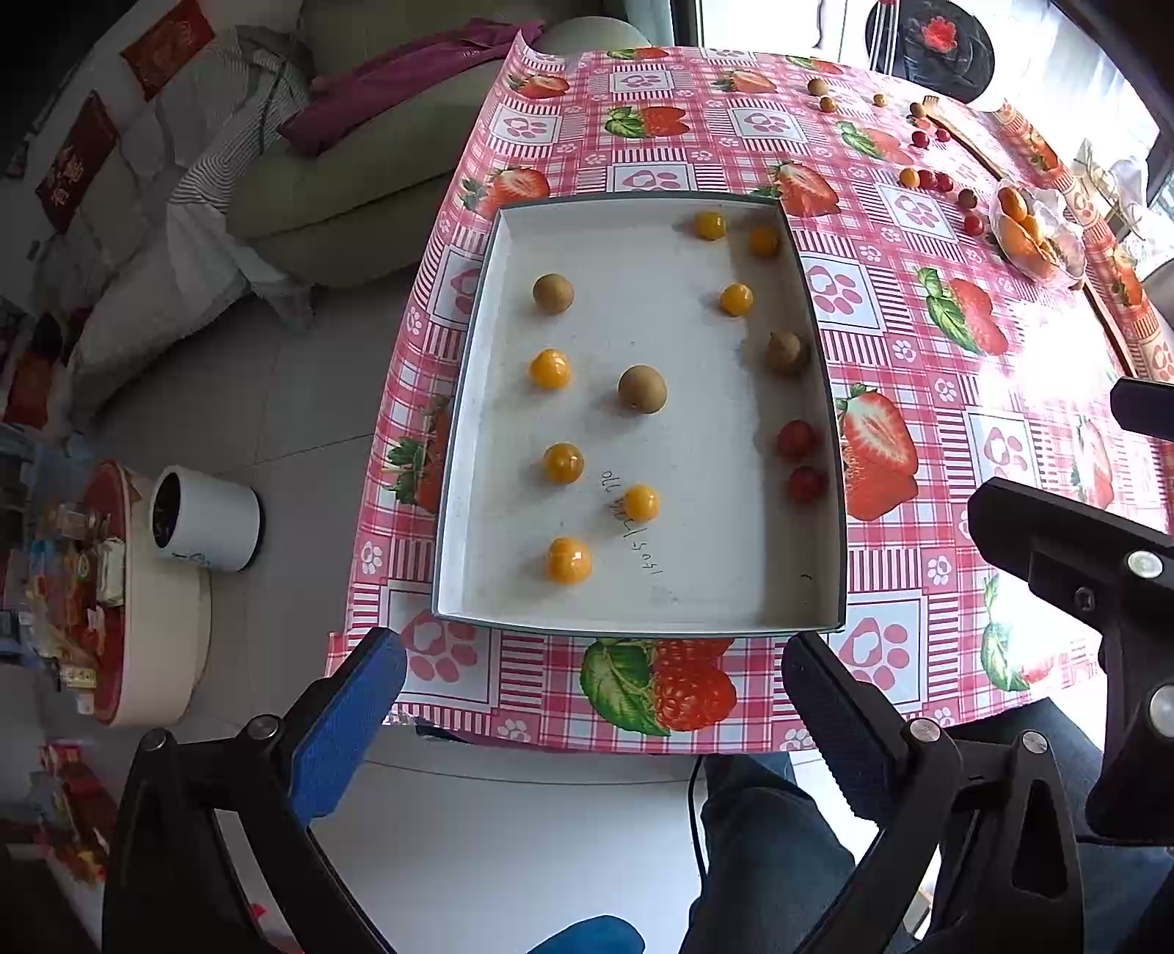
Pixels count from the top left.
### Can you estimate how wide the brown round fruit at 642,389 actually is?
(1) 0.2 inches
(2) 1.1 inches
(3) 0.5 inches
(2) 1.1 inches

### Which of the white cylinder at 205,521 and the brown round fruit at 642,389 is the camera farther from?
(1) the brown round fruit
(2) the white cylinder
(2) the white cylinder

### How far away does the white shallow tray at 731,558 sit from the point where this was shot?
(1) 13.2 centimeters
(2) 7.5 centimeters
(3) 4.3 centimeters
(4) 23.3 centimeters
(4) 23.3 centimeters

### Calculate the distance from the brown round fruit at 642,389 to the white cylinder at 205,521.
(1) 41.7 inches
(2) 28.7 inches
(1) 41.7 inches

